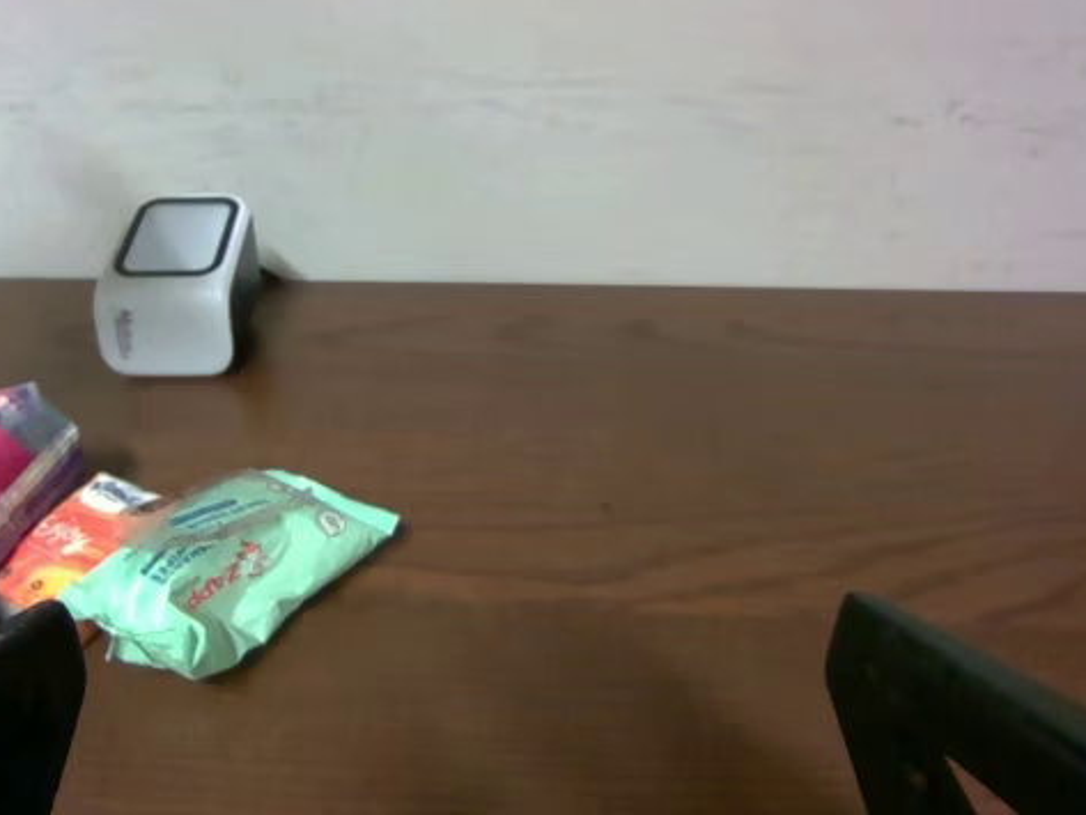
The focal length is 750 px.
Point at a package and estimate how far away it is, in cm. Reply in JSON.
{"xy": [191, 595], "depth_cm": 28.1}
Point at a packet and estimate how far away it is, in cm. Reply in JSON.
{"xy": [74, 538], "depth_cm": 31.7}
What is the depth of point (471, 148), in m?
0.547
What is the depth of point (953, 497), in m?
0.369
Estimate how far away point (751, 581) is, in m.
0.324
